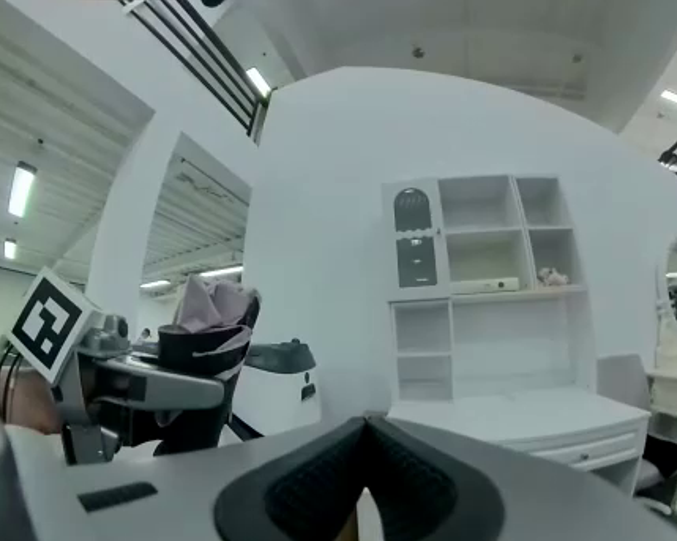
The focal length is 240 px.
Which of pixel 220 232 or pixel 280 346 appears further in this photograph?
pixel 220 232

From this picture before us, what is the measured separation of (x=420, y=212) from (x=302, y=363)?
0.923 meters

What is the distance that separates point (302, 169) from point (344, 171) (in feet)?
1.209

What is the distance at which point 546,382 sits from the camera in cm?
89.6

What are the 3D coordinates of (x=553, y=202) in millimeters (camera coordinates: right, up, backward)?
(1133, 410, -990)

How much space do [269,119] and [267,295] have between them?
69.98 inches

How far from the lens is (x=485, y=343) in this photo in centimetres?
108.4

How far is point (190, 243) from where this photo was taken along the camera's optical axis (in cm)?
351.5

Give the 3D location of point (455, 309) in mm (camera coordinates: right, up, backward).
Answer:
(635, -205, -1190)

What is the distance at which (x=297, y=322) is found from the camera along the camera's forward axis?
1517mm

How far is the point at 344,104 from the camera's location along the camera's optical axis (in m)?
1.866

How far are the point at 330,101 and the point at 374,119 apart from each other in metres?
0.534

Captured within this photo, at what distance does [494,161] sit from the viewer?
1280 millimetres

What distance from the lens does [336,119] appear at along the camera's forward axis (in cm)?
184.7

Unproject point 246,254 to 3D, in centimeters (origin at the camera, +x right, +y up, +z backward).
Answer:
(-71.0, 13.1, -183.0)

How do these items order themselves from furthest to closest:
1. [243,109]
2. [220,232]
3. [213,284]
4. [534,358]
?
[220,232] > [243,109] > [534,358] > [213,284]

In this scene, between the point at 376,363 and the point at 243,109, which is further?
the point at 243,109

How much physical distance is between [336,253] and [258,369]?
88.1 cm

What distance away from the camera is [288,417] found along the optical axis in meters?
0.847

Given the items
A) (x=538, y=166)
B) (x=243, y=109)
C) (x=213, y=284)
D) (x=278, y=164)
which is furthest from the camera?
(x=243, y=109)

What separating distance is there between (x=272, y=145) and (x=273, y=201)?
2.015 feet

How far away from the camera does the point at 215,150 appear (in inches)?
65.19

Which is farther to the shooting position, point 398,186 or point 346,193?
point 346,193
